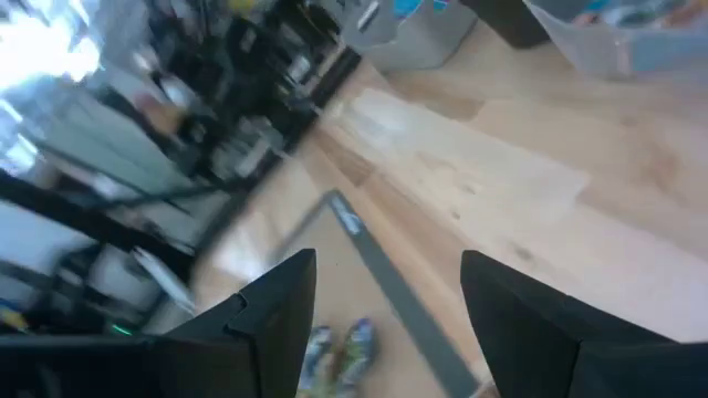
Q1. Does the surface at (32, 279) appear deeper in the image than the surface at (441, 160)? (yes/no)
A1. Yes.

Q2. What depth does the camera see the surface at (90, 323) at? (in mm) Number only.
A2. 731

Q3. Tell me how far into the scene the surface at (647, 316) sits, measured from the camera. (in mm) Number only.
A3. 194

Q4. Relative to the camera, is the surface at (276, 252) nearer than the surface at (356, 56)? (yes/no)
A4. Yes.

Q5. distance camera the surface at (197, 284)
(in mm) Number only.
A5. 704

